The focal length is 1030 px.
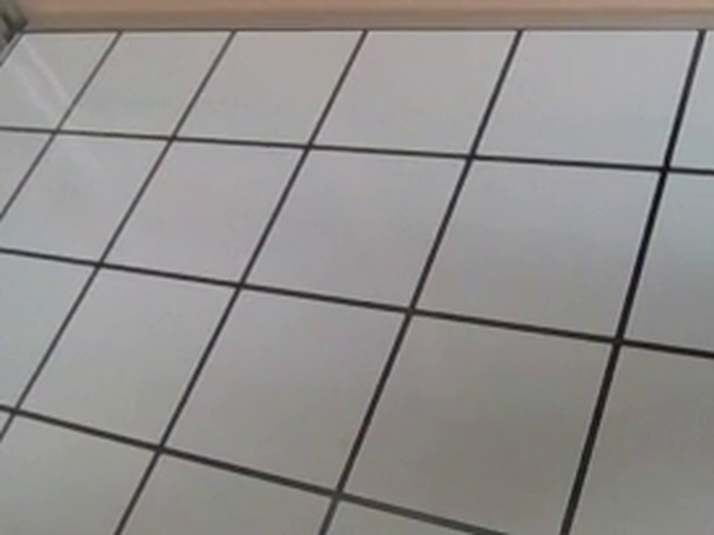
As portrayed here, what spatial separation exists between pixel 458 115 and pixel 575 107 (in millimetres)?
63

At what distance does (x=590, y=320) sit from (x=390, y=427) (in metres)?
0.102

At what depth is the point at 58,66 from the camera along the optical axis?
739 mm

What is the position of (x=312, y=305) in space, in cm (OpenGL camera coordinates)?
(-2.3, -1.9, -52.8)

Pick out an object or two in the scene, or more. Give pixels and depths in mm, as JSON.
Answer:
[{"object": "white tiled floor", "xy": [479, 416], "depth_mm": 461}]

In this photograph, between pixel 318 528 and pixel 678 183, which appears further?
pixel 678 183

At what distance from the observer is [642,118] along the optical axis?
53.6 centimetres

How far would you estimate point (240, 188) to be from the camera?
0.598m

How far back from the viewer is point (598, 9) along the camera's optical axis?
1.966ft

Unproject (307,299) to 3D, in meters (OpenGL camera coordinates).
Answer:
(-0.026, -0.017, -0.532)

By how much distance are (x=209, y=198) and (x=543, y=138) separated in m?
0.194

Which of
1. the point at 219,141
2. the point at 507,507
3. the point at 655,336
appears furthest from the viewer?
the point at 219,141

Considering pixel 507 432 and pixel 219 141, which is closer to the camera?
pixel 507 432

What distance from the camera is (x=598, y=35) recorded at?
1.908ft

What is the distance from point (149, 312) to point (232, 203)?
0.269 feet

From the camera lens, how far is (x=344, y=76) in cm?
63.0

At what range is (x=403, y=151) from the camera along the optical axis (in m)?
0.575

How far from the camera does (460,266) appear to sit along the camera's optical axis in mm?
515
